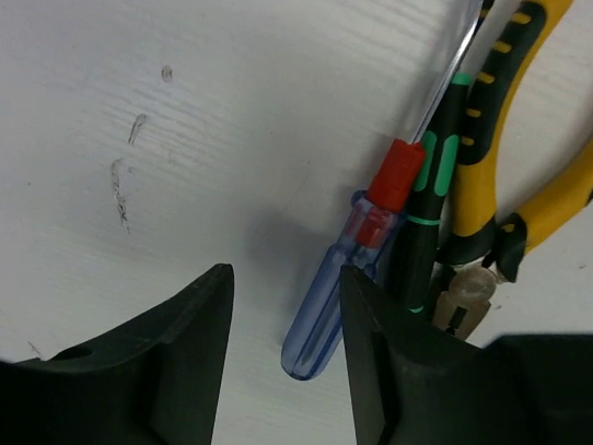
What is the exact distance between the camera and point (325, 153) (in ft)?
0.499

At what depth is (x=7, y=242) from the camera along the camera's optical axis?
6.55 inches

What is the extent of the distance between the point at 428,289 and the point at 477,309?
2.2 cm

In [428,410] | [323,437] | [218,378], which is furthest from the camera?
[323,437]

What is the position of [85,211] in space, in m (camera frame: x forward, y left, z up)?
(0.161, 0.079, 0.004)

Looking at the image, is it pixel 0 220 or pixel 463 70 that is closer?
pixel 463 70

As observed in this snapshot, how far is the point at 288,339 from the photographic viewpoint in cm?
17.3

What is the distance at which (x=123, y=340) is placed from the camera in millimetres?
82

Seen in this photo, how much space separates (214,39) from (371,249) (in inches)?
3.45

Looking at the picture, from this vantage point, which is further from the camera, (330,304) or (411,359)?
(330,304)

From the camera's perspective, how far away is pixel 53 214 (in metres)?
0.162

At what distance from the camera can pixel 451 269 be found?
159 mm

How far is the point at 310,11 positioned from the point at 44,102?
3.75 inches

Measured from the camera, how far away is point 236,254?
0.167 m

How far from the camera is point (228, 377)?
7.44 inches

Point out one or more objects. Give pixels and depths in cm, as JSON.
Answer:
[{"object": "tabletop", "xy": [169, 123], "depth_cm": 14.9}]

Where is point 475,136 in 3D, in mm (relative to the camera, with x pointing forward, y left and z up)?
(136, -57, 28)

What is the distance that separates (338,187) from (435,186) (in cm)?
3.4
